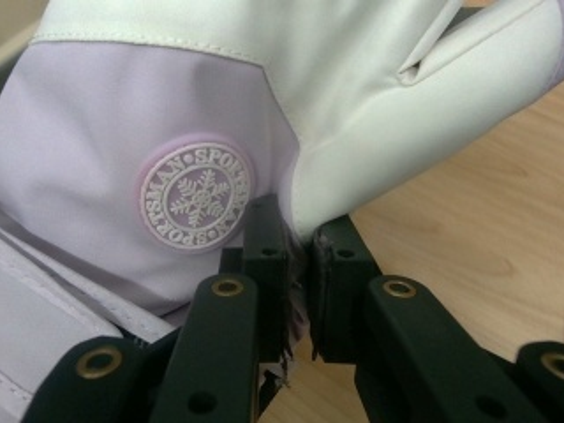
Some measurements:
Locate the snowflake badge with one point.
(x=198, y=196)
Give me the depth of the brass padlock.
Not in frame.
Distance of the spot at pixel (x=14, y=120) from the lens?
72 mm.
Say the depth of the spot at pixel (x=307, y=376).
193 mm.
